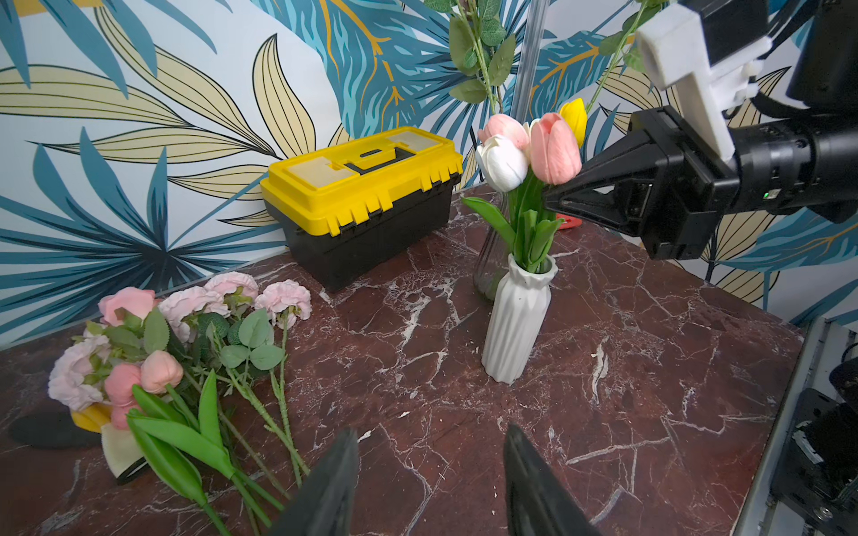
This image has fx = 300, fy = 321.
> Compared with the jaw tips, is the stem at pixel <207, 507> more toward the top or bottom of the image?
bottom
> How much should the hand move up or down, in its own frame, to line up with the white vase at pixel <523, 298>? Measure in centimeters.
down 9.1 centimeters
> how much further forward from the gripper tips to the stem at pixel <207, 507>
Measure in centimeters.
9.9 centimeters
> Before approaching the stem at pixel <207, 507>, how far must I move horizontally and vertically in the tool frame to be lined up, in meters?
left 0.215 meters / down 0.238 meters
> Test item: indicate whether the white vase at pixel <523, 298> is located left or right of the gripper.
right
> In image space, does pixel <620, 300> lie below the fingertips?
no
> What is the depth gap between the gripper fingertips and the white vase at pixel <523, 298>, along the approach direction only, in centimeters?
21.9 centimeters
